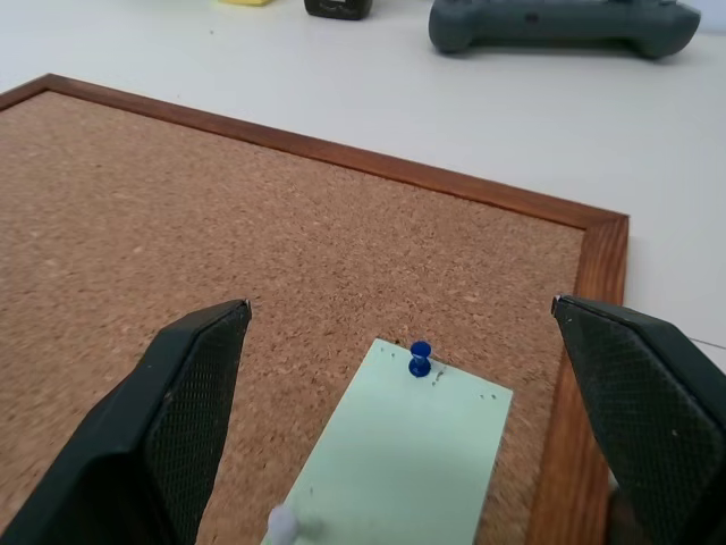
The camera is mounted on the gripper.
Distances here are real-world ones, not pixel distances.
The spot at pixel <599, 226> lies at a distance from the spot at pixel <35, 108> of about 34 centimeters.
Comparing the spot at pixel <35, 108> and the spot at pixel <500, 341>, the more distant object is the spot at pixel <35, 108>.
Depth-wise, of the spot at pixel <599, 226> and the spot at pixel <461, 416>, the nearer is the spot at pixel <461, 416>.
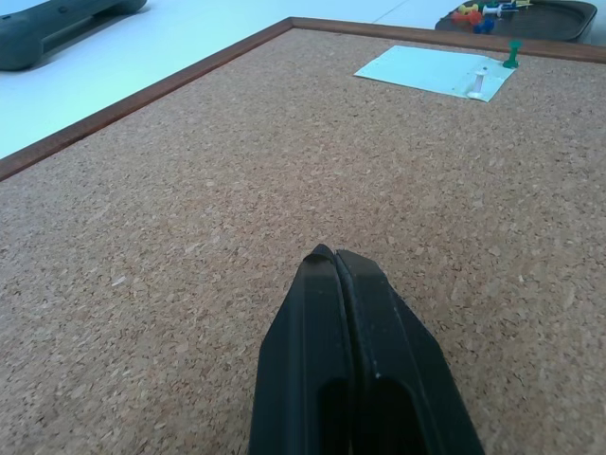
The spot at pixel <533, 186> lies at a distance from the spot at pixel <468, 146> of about 3 centimeters.
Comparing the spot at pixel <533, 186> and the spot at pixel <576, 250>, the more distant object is the spot at pixel <533, 186>.
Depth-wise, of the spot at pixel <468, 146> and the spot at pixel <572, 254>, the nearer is the spot at pixel <572, 254>.
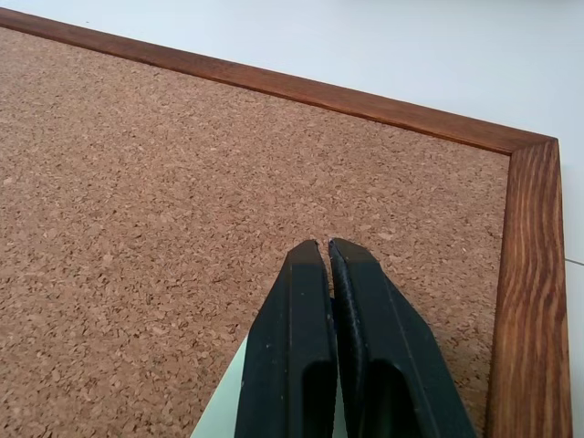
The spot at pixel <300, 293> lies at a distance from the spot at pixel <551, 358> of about 7 centimeters.
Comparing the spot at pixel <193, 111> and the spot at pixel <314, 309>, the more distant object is the spot at pixel <193, 111>.
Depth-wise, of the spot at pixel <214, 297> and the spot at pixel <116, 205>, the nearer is the spot at pixel <214, 297>.
